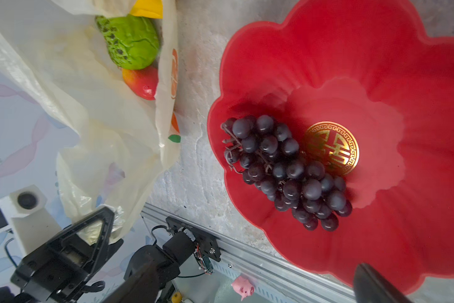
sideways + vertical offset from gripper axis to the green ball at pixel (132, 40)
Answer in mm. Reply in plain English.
To line the gripper up with the green ball at pixel (132, 40) in its own frame, it should move 154mm left and 91mm up.
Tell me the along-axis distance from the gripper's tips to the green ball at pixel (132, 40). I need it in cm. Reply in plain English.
In the pointing direction, the distance still to close between the jaws and the green ball at pixel (132, 40) is 24.1cm.
